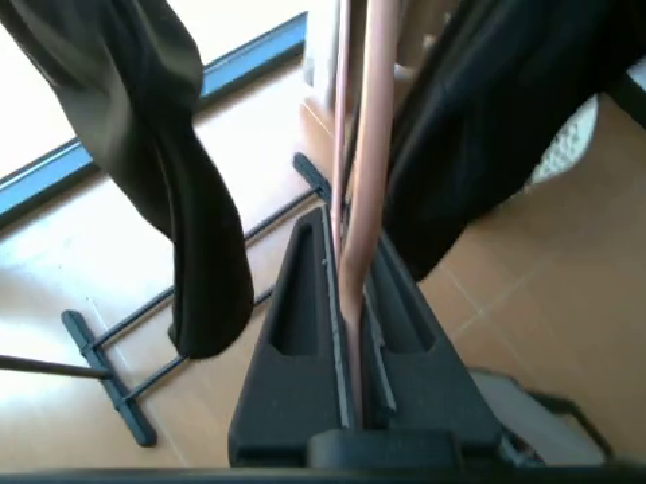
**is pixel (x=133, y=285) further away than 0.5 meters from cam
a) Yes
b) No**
a

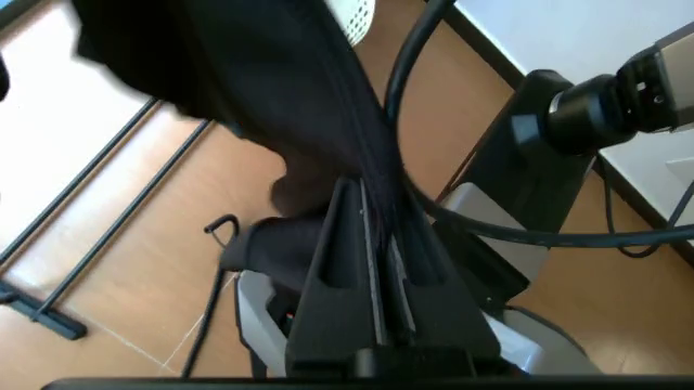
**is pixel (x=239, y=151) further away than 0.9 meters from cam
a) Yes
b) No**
a

